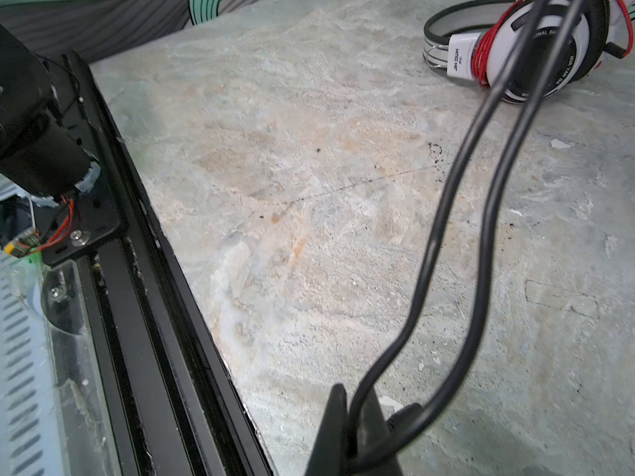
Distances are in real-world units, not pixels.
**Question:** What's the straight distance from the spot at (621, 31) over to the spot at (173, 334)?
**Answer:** Around 52.3 cm.

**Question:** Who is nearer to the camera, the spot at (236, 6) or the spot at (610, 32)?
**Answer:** Going with the spot at (610, 32).

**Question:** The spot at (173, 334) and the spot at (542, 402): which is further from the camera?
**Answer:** I'd go with the spot at (173, 334).

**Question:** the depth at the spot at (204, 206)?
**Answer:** Approximately 32.5 cm.

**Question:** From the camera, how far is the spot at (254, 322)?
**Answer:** It's roughly 25.3 cm from the lens.

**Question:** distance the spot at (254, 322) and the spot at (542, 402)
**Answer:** I'd say 22.2 cm.

